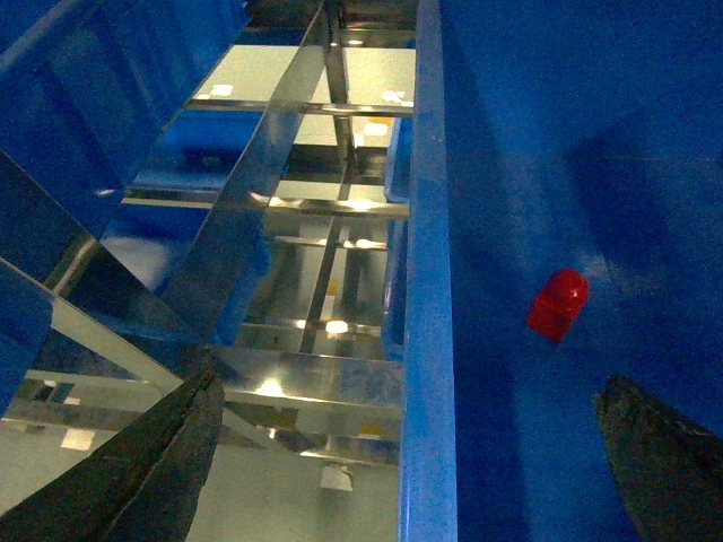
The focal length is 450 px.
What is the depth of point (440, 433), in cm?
15.6
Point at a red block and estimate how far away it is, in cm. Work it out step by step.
Position in the image: (558, 304)
Opposite edges: (540, 291), (577, 314)
Size in pixels = √((577 - 540)² + (314 - 291)²) = 44 px
True size ≈ 3.1 cm
Distance = focal length · true size / size in pixels = 450 · 3.1 / 44 = 31.7 cm
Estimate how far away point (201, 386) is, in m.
0.087
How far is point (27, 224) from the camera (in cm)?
19.8
